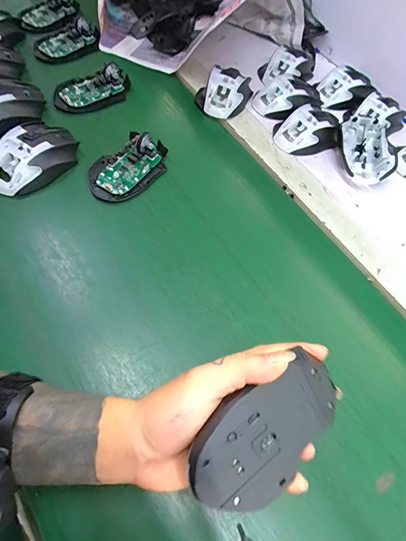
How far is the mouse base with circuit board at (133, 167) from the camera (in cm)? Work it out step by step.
Endpoints: (95, 197), (160, 141)
True size ≈ 11.0 cm
Apparent size = √((160 - 95)² + (197 - 141)²) = 86 px
Focal length ≈ 340 px
Depth = focal length × true size / apparent size = 340 × 11.0 / 86 = 43.5 cm
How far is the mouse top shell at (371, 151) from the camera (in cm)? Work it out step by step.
Endpoints: (367, 117), (367, 186)
True size ≈ 9.9 cm
Apparent size = 186 - 117 = 69 px
Depth = focal length × true size / apparent size = 340 × 9.9 / 69 = 48.8 cm
